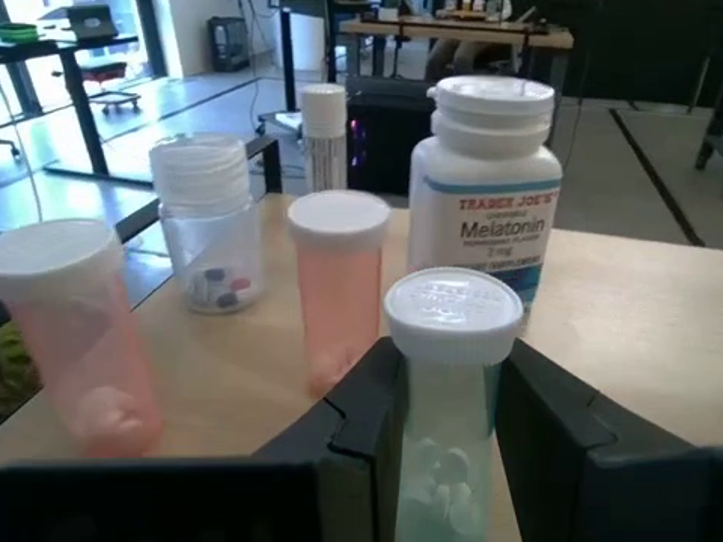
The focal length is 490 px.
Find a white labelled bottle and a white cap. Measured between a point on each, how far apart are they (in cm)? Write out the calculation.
White labelled bottle: at (485, 167), depth ≈ 15.6 cm
White cap: at (455, 309), depth ≈ 9.3 cm
Offset across the image ≈ 4.4 cm
Depth offset = 15.6 - 9.3 = 6.3 cm
Distance = sqrt(offset across the image^2 + depth offset^2) = sqrt(4.4^2 + 6.3^2) = 7.7 cm
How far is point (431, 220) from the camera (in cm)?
16.9
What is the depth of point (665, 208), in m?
2.711
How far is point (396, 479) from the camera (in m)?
0.085
